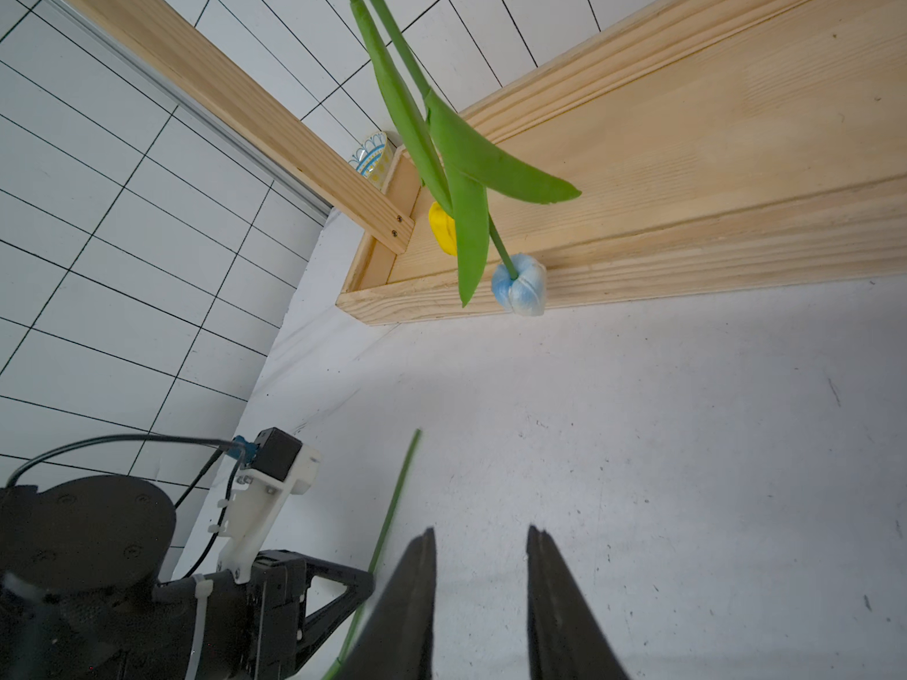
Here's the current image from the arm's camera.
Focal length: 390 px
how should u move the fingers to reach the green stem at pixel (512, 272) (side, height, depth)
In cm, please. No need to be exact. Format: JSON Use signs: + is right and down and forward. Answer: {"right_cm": 2, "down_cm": 0, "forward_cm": 20}
